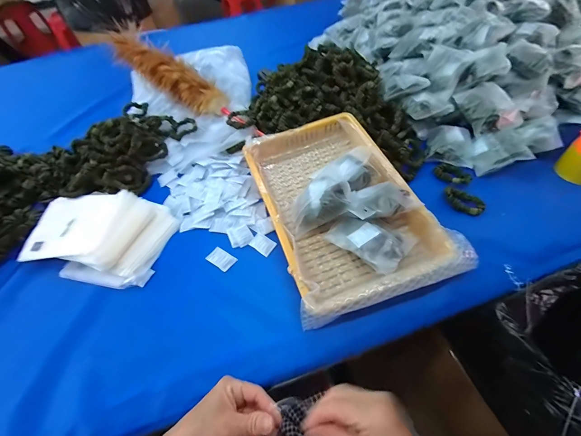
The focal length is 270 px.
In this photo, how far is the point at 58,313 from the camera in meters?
0.472

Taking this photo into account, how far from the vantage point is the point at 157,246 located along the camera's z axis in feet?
1.728

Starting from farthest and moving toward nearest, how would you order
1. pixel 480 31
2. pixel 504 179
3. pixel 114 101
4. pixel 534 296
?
pixel 114 101, pixel 480 31, pixel 504 179, pixel 534 296

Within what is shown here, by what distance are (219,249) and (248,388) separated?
0.258 m

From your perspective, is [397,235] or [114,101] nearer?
[397,235]

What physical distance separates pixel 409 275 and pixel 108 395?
478 millimetres

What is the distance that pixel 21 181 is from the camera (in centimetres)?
64.9

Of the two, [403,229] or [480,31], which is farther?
[480,31]

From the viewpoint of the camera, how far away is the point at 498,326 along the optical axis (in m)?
0.403

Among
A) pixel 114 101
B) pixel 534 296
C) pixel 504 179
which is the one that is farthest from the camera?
pixel 114 101

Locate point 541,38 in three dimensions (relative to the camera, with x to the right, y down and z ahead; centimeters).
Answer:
(60.8, -43.4, 65.5)

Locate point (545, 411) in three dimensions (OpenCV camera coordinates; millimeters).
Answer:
(346, 262, 367)

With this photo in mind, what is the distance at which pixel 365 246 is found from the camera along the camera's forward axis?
0.447m

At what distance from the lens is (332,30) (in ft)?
3.354

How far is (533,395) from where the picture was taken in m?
0.380

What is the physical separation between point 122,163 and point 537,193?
2.955 ft

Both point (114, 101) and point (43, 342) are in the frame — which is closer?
point (43, 342)

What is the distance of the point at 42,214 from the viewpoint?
1.877ft

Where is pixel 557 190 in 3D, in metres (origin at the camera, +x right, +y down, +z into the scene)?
(0.550, -0.056, 0.557)

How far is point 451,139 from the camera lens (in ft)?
1.983

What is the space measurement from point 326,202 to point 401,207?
12.6cm

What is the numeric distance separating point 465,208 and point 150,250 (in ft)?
2.029

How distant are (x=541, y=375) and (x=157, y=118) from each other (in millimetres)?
917
